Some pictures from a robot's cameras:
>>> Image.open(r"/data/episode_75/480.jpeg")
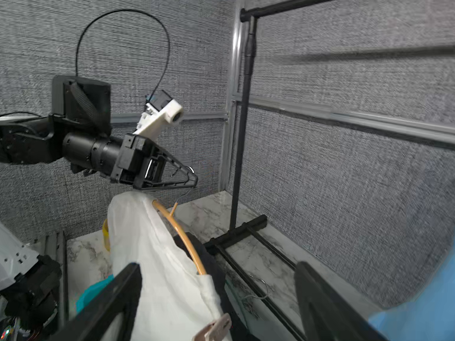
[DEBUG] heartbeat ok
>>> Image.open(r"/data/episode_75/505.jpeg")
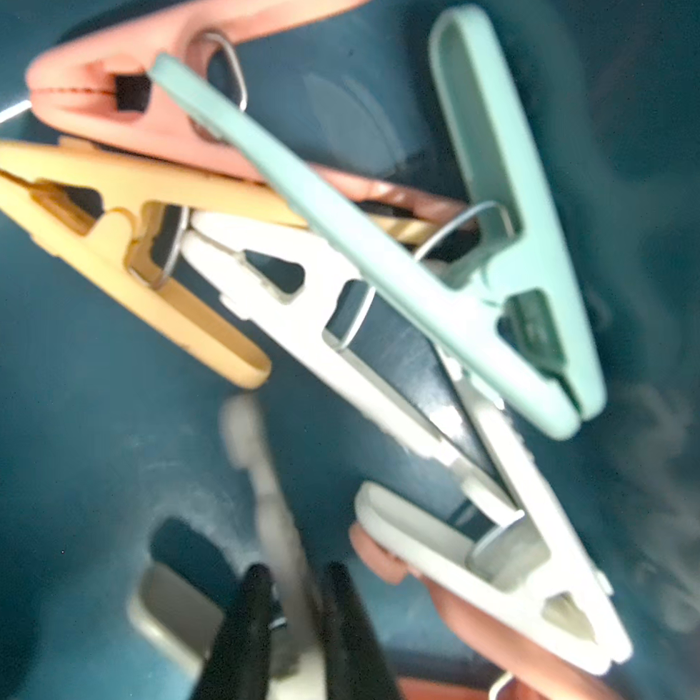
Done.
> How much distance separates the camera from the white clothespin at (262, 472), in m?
0.10 m from the camera.
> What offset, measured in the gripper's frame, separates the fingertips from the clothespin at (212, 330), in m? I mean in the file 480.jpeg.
You'd move 0.01 m left, 0.14 m down and 0.04 m forward.
